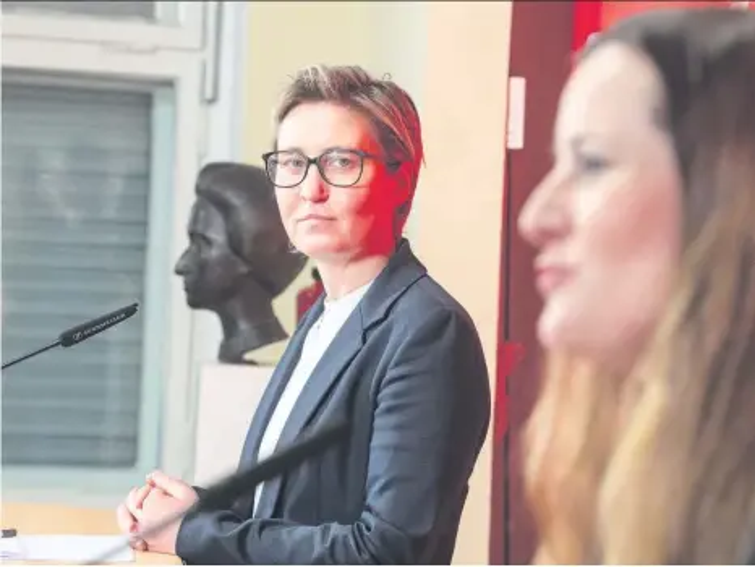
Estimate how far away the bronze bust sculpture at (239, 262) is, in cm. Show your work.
Edges: (203, 168), (284, 340)
True size ≈ 27.5 cm
Size in the image = √((284 - 203)² + (340 - 168)²) = 190 px
Focal length ≈ 2330 px
Distance from the camera = focal length · true size / size in the image = 2330 · 27.5 / 190 = 337.2 cm
